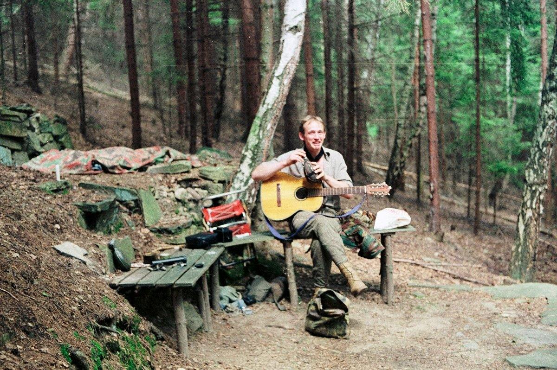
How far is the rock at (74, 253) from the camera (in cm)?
464.5
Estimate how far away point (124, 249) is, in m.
5.410
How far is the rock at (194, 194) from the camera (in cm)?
765.6
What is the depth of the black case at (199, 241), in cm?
585.9
